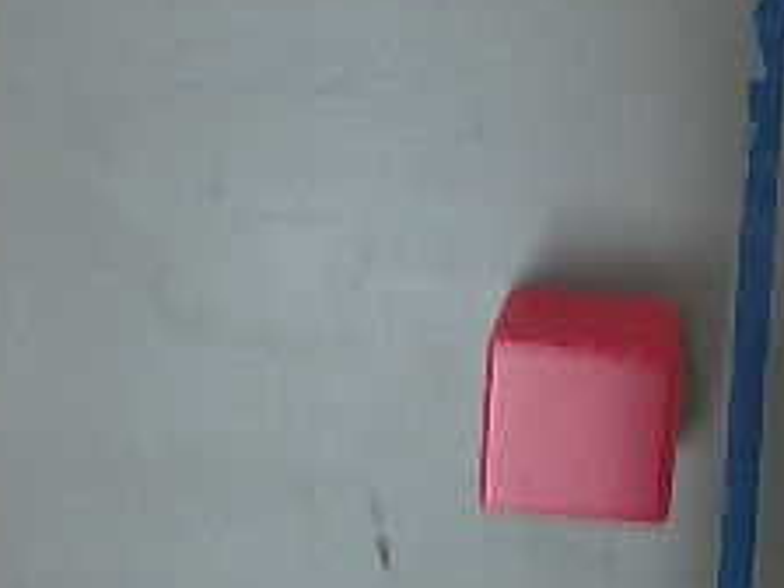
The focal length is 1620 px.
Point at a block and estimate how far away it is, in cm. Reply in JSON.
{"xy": [586, 365], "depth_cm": 40.9}
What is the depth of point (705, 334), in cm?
45.8
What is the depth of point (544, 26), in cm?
43.9
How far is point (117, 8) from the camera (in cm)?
44.3
